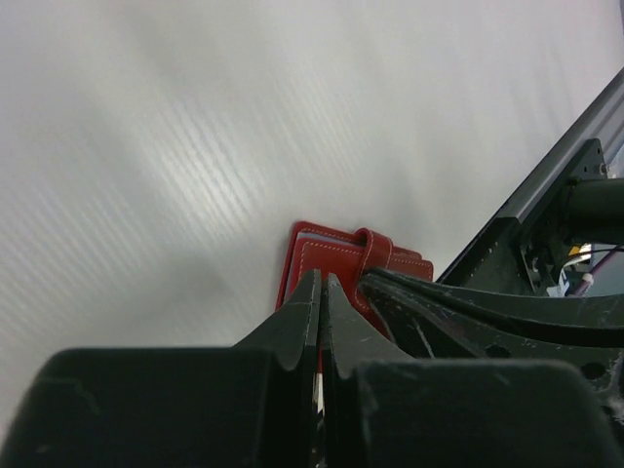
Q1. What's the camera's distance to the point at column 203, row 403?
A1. 3.1 cm

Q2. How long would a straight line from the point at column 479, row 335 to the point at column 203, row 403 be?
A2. 16.0 cm

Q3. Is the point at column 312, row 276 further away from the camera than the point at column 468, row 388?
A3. yes

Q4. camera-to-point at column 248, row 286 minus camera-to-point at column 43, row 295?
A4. 4.9 cm

